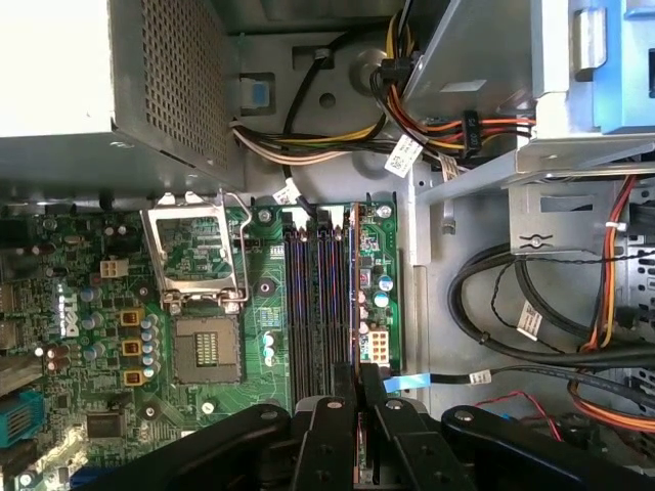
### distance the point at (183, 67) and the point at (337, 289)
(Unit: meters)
0.141

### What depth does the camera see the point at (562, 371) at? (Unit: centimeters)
22.5

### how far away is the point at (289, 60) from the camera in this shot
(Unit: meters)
0.251

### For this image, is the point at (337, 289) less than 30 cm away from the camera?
Yes.

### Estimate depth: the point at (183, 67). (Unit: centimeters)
15.5

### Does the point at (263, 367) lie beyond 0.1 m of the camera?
Yes.

